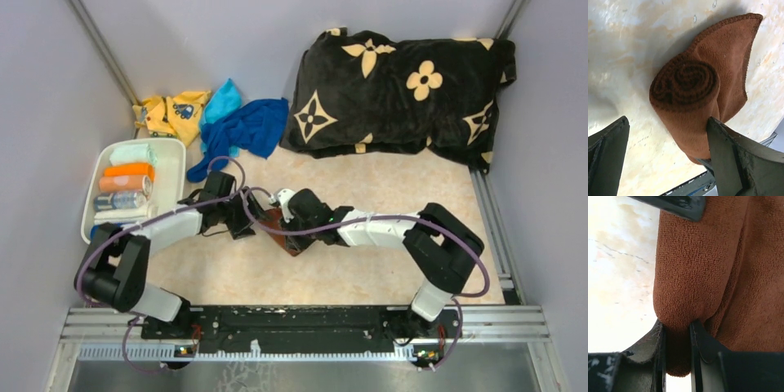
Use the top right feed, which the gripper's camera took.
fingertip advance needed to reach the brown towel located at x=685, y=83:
20 millimeters.
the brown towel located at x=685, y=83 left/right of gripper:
Right.
